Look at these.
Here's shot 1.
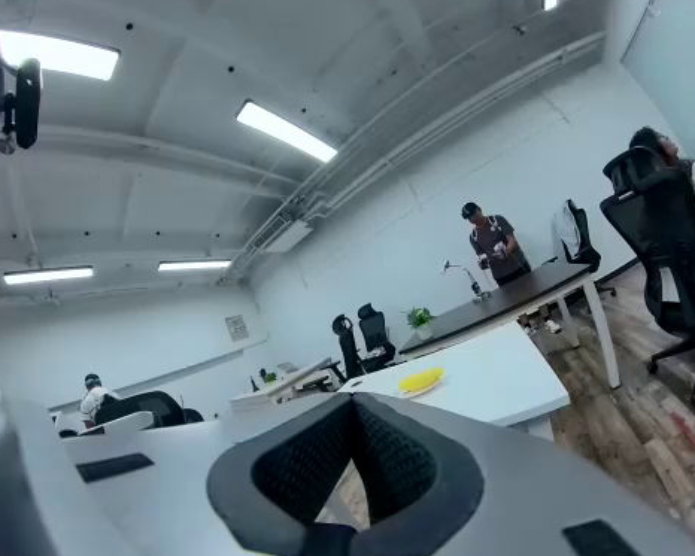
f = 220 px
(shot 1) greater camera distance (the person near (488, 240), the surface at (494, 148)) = surface at (494, 148)
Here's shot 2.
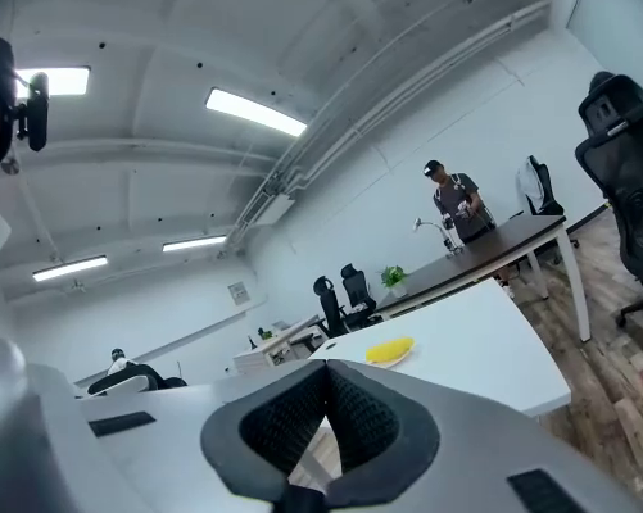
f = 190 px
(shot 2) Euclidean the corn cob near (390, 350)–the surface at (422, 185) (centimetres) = 278
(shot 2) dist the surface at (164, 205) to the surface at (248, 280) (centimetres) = 307
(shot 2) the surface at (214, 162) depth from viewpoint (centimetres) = 269
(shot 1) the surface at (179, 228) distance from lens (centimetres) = 327
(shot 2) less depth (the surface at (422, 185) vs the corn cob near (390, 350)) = corn cob near (390, 350)
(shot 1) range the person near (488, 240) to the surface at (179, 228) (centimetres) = 447
